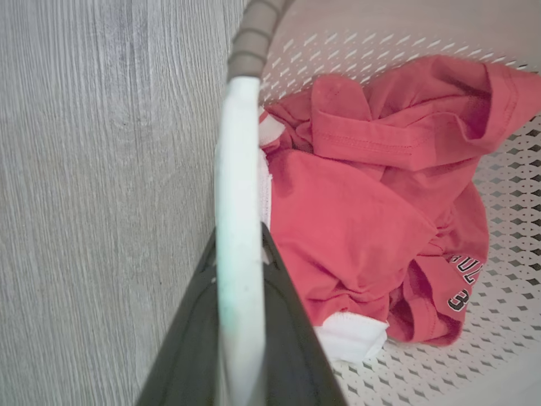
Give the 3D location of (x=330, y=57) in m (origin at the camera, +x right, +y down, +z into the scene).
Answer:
(0.035, -0.087, 0.163)

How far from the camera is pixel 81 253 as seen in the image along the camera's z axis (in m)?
0.202

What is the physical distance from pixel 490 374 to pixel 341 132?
192mm

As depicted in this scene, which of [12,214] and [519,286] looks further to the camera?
[519,286]

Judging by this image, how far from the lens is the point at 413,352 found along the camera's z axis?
8.43 inches

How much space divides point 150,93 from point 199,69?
48 mm

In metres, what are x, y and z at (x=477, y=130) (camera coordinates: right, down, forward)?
(0.138, -0.049, 0.190)

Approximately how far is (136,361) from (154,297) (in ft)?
0.180

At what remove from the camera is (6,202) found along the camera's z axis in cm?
18.1

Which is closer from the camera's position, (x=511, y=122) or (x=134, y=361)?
(x=511, y=122)

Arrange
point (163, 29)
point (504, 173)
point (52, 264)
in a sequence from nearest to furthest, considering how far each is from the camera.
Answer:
1. point (52, 264)
2. point (163, 29)
3. point (504, 173)

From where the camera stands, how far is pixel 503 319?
227mm

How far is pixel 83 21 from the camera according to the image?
194mm

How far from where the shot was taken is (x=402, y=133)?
189 mm

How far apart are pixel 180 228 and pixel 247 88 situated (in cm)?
17.7

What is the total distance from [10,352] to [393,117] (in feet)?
1.066

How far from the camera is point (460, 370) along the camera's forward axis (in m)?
0.197

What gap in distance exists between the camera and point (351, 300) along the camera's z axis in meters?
0.206

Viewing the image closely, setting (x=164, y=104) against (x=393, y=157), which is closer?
(x=393, y=157)

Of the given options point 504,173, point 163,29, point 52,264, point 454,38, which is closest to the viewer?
point 454,38

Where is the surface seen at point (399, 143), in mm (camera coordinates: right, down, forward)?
(86, -41, 191)

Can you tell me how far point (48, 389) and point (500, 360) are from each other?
33.4 cm

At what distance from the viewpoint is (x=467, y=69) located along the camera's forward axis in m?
0.182
